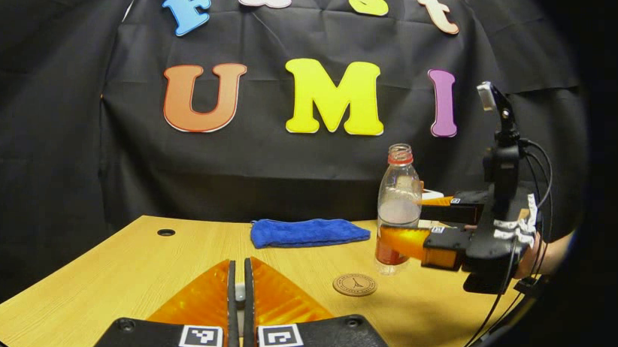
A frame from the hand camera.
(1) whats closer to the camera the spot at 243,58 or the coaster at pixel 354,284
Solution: The coaster at pixel 354,284.
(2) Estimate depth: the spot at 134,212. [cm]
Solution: About 74 cm.
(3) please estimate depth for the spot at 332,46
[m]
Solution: About 0.82 m.
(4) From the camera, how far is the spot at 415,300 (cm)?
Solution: About 37 cm.
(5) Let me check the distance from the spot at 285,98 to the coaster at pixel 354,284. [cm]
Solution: About 69 cm.
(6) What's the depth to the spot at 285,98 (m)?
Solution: About 0.81 m.
